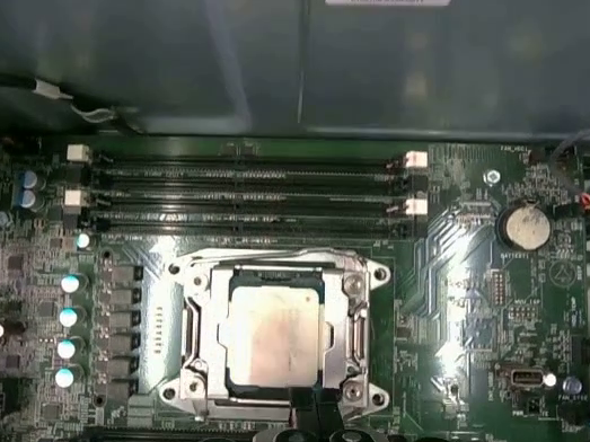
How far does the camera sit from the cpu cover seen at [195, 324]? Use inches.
Roughly 7.7 in.

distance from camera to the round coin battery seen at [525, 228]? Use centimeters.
Roughly 20.2 cm.

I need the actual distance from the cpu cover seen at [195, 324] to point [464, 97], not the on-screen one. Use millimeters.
143 mm or so.

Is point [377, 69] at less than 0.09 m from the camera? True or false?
false

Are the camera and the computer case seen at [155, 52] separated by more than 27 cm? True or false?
false

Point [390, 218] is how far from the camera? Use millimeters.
Somewhere near 203 mm.

